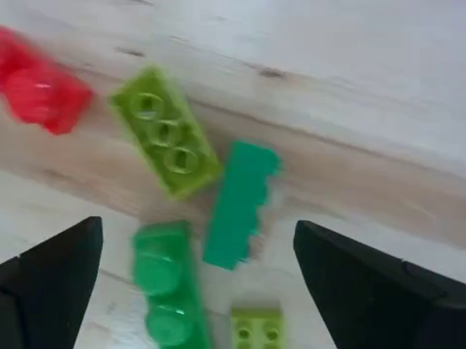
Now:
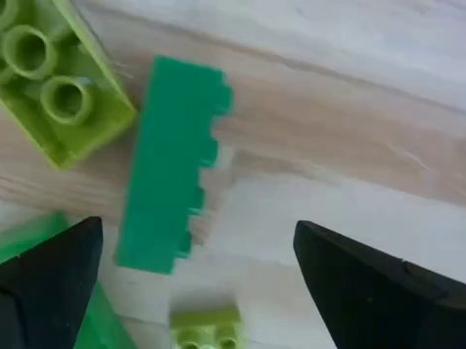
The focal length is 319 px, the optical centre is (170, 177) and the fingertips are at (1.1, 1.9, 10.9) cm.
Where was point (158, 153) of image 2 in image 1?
[232, 195]
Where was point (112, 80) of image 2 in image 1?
[208, 151]
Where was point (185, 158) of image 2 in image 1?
[248, 199]
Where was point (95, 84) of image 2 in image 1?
[198, 152]
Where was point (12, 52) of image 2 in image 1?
[153, 131]
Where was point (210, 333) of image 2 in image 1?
[260, 325]
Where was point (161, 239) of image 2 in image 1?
[230, 248]
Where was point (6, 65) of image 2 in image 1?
[149, 138]
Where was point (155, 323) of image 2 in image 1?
[220, 313]
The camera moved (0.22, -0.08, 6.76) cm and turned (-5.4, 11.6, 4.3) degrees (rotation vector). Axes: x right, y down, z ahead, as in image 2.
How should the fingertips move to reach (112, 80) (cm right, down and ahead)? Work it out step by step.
Match in image 1: (208, 151)
Lens distortion: small
Corrected for the turn = (208, 151) rotated by (5.4, -11.6, -4.3) degrees = (140, 120)
Parallax in y = 120 − 80 = 40 px
Pixels from centre = 120 − 177 = -57 px
Depth = (focal length × move down − pixels from centre × move ahead) / parallax = (319 × (-0.08) − (-57) × 6.76) / 40 = (-25.52 − (-385.32)) / 40 = 359.8 / 40 = 9.0 cm
Right of the camera = (x − centre x) × depth / focal length = (112 − 170) × 9.0 / 319 = -1.6 cm
Down from the camera = (y − centre y) × depth / focal length = (80 − 177) × 9.0 / 319 = -2.7 cm
Offset = (right, down, depth) − fingertips = (-1.6, -2.7, 9.0) − (1.1, 1.9, 10.9) = (-2.7, -4.6, -1.9) cm
Would the fingertips close on that exact spot? no
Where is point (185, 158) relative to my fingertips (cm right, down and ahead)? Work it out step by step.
Match in image 1: (248, 199)
Lens distortion: small
Corrected for the turn = (248, 199) rotated by (5.4, -11.6, -4.3) degrees = (182, 165)
Parallax in y = 165 − 158 = 7 px, too small to triangulate
Depth ≈ 9.9 cm
Right of the camera = (x − centre x) × depth / focal length = (185 − 170) × 9.9 / 319 = 0.5 cm
Down from the camera = (y − centre y) × depth / focal length = (158 − 177) × 9.9 / 319 = -0.6 cm
Offset = (right, down, depth) − fingertips = (0.5, -0.6, 9.9) − (1.1, 1.9, 10.9) = (-0.6, -2.5, -1.0) cm
Would the fingertips close on that exact spot? no
